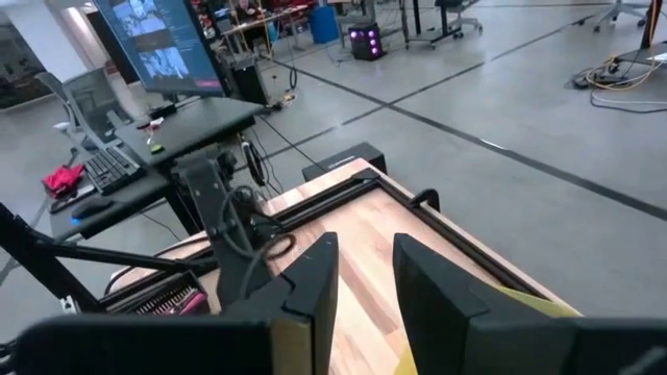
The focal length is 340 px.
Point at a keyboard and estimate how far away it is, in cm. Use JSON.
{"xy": [112, 168], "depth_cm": 124.9}
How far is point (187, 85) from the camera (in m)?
1.164
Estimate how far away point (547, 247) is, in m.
1.660
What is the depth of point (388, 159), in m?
2.702
